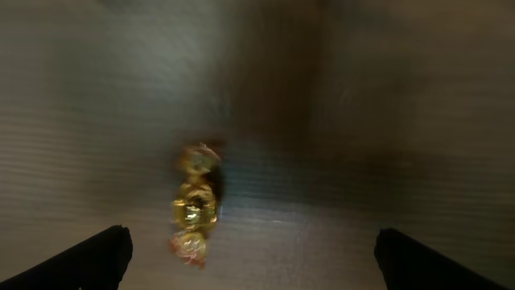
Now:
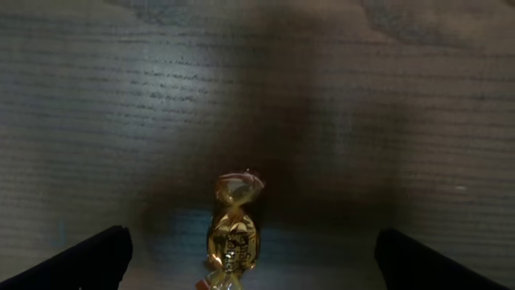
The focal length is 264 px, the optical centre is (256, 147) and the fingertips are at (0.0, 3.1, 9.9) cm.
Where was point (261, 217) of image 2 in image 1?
[224, 182]
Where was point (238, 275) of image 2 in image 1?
[202, 234]
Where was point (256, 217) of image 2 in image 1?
[218, 185]
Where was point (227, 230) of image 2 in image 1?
[188, 197]
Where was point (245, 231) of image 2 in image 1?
[203, 197]
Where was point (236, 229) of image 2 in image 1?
[197, 195]
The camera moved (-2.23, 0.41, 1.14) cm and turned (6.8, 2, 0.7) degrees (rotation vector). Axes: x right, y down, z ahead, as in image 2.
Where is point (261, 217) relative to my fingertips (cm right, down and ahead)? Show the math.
Same point in image 1: (224, 182)
Lens distortion: small
Corrected for the turn = (224, 182) rotated by (-6.8, -2, -0.7) degrees = (214, 215)
Disparity in x = 214 − 261 = -47 px
Pixels from centre = 214 − 256 = -42 px
Depth = (focal length × move right − pixels from centre × move ahead) ÷ disparity = (264 × (-2.23) − (-42) × 1.14) ÷ (-47) = (-588.72 − (-47.88)) ÷ (-47) = -540.84 ÷ (-47) = 11.5 cm
Right of the camera = (x − centre x) × depth ÷ focal length = (261 − 256) × 11.5 ÷ 264 = 0.2 cm
Down from the camera = (y − centre y) × depth ÷ focal length = (217 − 147) × 11.5 ÷ 264 = 3.0 cm
From the fingertips = (right, down, depth) − fingertips = (0.2, 3.0, 11.5) − (0.0, 3.1, 9.9) = (0.2, -0.1, 1.6) cm
Between the fingers? maybe
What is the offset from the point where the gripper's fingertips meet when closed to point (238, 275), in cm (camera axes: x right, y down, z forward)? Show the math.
Same point in image 1: (202, 234)
Lens distortion: small
Corrected for the turn = (202, 234) rotated by (-6.8, -2, -0.7) degrees = (191, 272)
Disparity in x = 191 − 238 = -47 px
Pixels from centre = 191 − 256 = -65 px
Depth = (focal length × move right − pixels from centre × move ahead) ÷ disparity = (264 × (-2.23) − (-65) × 1.14) ÷ (-47) = (-588.72 − (-74.1)) ÷ (-47) = -514.62 ÷ (-47) = 10.9 cm
Right of the camera = (x − centre x) × depth ÷ focal length = (238 − 256) × 10.9 ÷ 264 = -0.7 cm
Down from the camera = (y − centre y) × depth ÷ focal length = (275 − 147) × 10.9 ÷ 264 = 5.3 cm
From the fingertips = (right, down, depth) − fingertips = (-0.7, 5.3, 10.9) − (0.0, 3.1, 9.9) = (-0.7, 2.2, 1.0) cm
Between the fingers? no
